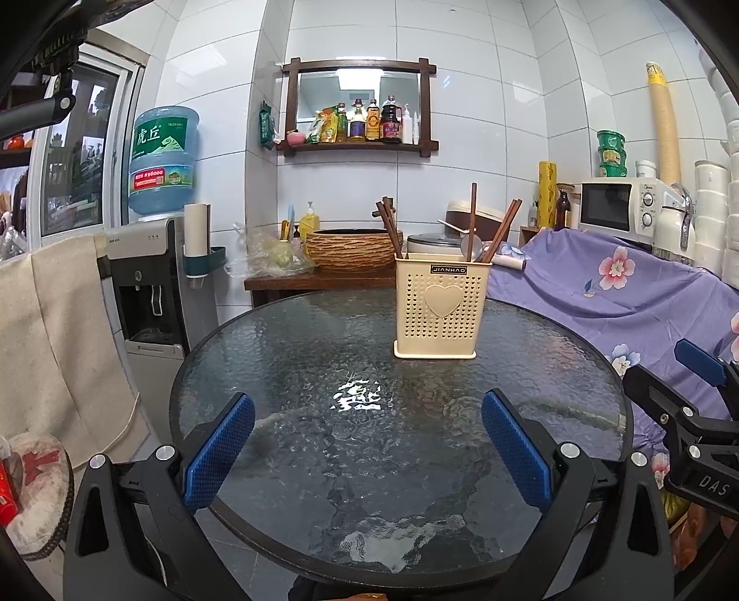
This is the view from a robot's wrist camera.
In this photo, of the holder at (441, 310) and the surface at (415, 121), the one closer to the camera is the holder at (441, 310).
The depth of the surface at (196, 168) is 0.850 m.
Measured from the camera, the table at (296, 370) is 0.405 m away.
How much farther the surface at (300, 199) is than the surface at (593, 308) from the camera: 0.600 m.
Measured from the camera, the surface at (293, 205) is 1.278 m away.
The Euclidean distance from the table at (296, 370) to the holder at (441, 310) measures 0.233 m.
